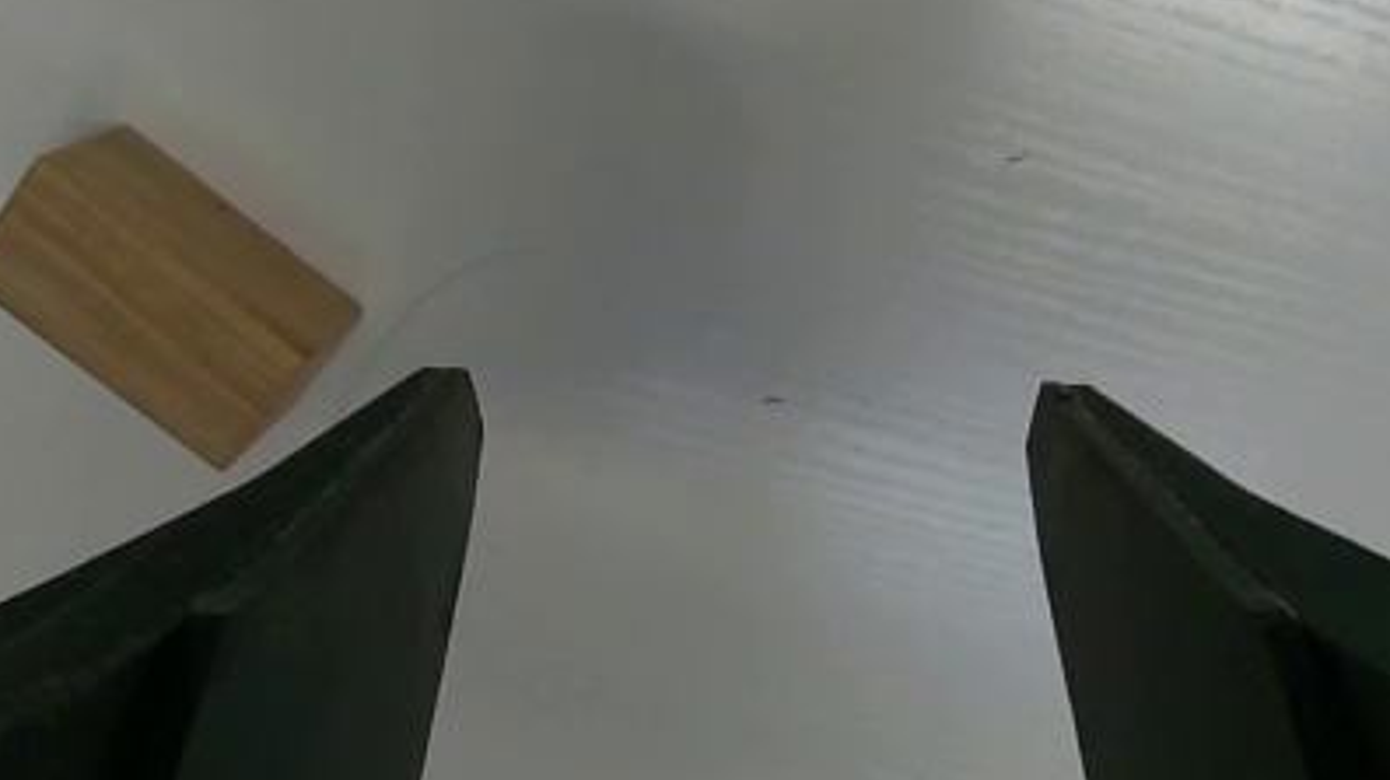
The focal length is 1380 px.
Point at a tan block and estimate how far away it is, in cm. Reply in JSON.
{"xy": [117, 253], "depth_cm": 24.3}
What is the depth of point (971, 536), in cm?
27.5
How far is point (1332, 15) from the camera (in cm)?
24.4
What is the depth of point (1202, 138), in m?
0.25
